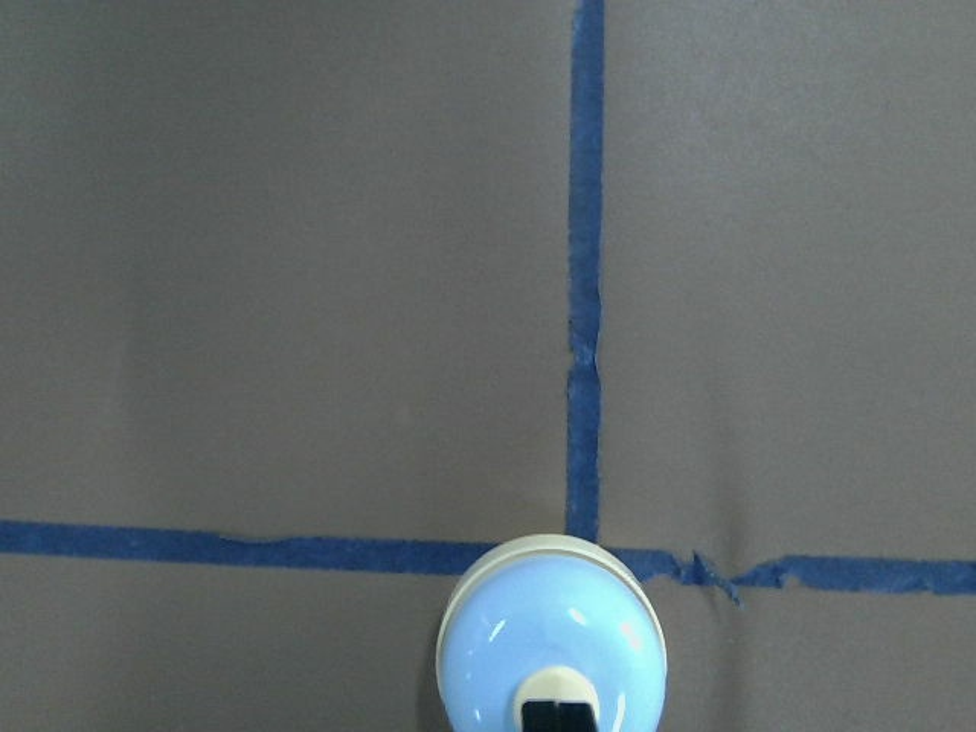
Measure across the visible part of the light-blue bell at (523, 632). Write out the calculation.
Actual span: about 6.0 cm
Opposite edges: (438, 632), (662, 632)
Span in pixels = 662 - 438 = 224 px
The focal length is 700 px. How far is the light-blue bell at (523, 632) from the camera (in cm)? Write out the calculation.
Depth = focal length * actual span / span in pixels = 700 * 6.0 / 224 = 18.8 cm
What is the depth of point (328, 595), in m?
0.212
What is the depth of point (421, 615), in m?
0.211
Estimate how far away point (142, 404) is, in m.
0.217
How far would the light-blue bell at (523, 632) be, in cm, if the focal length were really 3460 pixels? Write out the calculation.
Depth = focal length * actual span / span in pixels = 3460 * 6.0 / 224 = 92.7 cm
